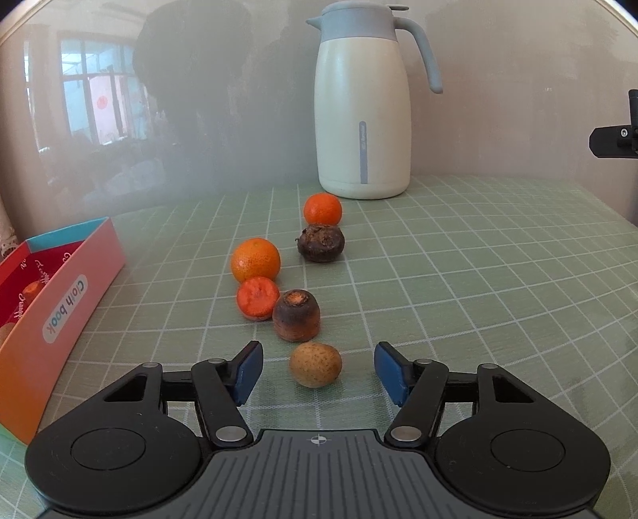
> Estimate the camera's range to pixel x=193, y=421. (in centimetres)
13.6
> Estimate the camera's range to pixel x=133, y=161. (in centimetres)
42.0
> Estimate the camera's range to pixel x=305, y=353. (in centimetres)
14.6
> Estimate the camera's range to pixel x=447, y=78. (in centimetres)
37.6
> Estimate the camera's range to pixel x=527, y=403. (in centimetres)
6.2
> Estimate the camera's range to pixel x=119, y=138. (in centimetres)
39.3
